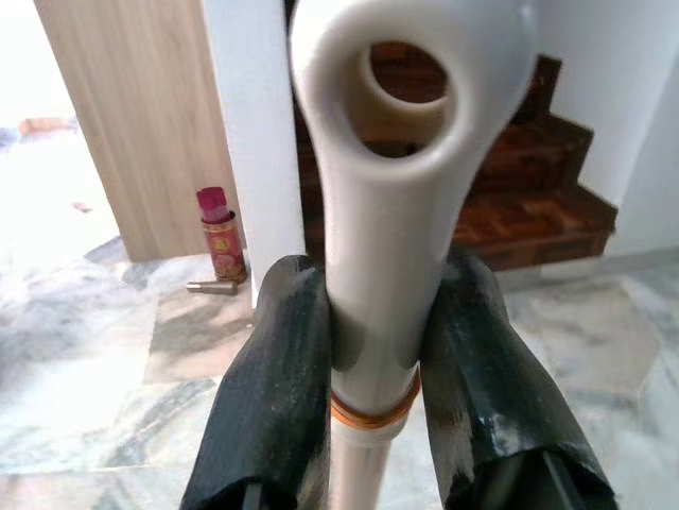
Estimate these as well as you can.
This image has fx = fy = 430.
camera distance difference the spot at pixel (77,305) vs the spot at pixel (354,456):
1168 millimeters
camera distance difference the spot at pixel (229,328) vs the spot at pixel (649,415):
259 millimeters
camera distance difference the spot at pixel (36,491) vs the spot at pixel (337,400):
739 millimeters
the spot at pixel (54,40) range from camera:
1081 millimeters
